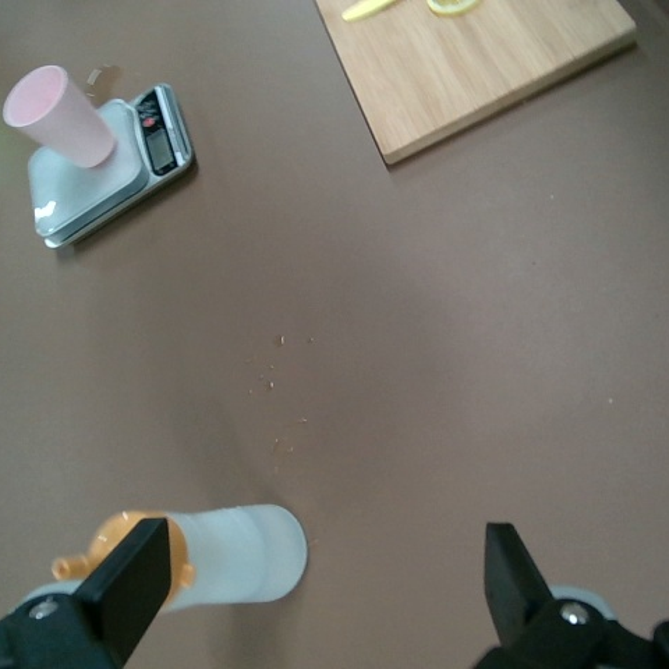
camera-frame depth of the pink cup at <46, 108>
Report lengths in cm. Approx. 54.0 centimetres
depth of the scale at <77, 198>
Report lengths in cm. Approx. 59.5 centimetres
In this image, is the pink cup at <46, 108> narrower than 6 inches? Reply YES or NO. YES
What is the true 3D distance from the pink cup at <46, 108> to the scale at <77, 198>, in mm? Approx. 95 millimetres
